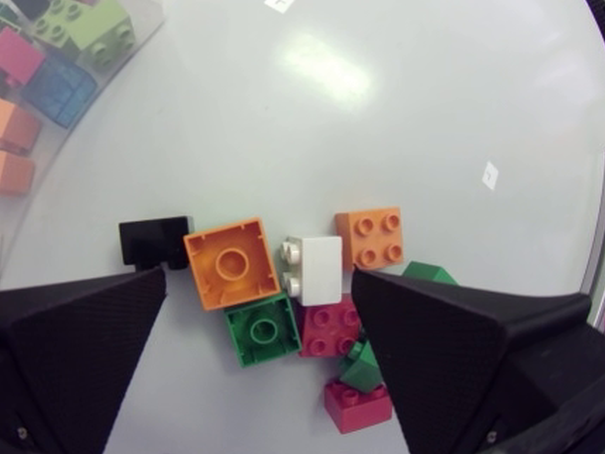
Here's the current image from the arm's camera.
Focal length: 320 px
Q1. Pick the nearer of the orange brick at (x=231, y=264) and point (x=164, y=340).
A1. the orange brick at (x=231, y=264)

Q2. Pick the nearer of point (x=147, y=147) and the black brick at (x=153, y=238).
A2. the black brick at (x=153, y=238)

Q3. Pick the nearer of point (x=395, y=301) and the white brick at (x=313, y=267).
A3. point (x=395, y=301)

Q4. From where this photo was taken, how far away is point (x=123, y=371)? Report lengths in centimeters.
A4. roughly 7 cm

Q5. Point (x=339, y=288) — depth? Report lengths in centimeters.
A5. roughly 15 cm

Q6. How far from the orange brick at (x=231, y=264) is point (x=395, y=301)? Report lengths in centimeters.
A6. roughly 7 cm

